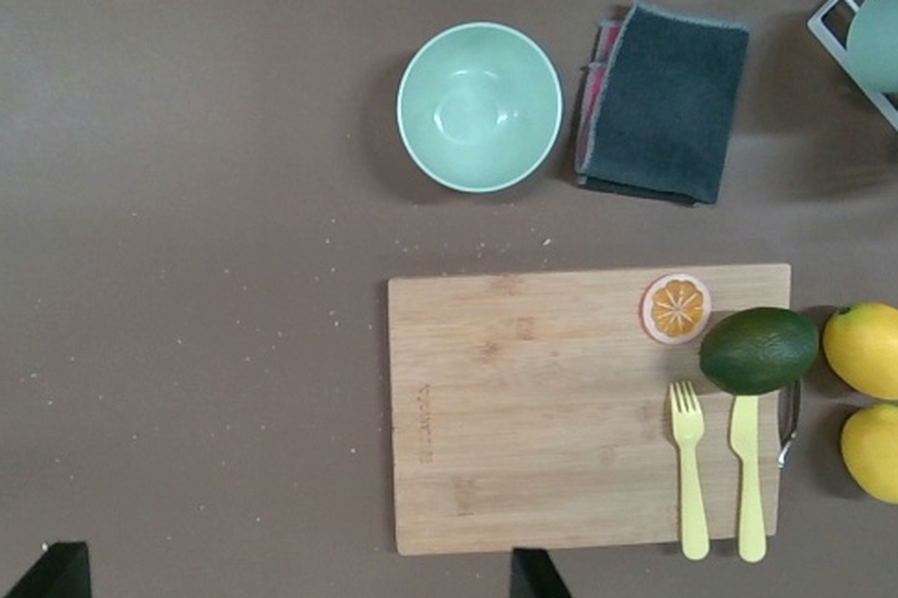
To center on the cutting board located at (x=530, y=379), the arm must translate right.
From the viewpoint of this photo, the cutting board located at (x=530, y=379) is 58.4 centimeters away.
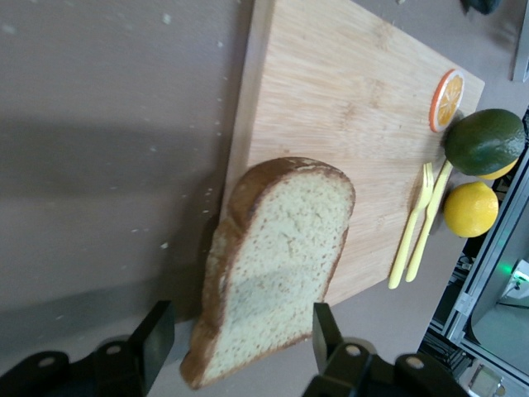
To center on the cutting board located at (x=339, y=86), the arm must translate right.
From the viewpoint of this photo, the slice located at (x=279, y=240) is 18.8 centimeters away.
